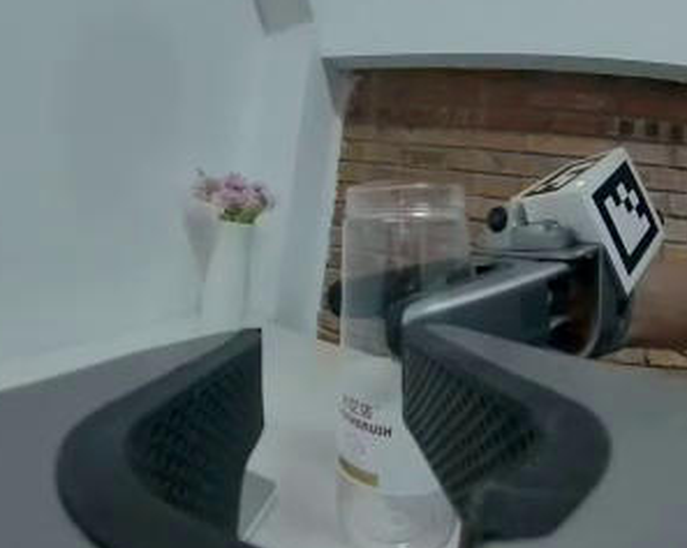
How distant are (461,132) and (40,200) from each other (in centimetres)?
87.4

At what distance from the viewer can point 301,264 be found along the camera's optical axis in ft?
2.864

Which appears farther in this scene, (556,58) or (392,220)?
(556,58)

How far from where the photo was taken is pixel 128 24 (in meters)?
0.422

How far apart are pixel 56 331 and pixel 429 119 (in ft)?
2.978

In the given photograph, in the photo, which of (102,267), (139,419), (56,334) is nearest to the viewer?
(139,419)

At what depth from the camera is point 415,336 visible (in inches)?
3.98

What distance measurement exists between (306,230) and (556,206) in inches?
28.04

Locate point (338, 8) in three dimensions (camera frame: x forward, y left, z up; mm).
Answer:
(683, 8, 642)

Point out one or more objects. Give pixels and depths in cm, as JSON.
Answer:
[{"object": "cup", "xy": [389, 371], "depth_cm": 16.3}]

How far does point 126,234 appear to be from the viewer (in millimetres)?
566

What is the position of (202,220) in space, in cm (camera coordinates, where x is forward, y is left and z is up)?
(72.5, 30.8, 10.6)

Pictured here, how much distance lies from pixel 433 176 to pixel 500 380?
32.57 inches

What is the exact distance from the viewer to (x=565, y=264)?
162 millimetres

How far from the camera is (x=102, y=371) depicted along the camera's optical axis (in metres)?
0.071

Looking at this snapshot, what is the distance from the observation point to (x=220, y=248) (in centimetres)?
65.4

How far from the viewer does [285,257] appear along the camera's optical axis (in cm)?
80.1

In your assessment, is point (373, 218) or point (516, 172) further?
point (516, 172)
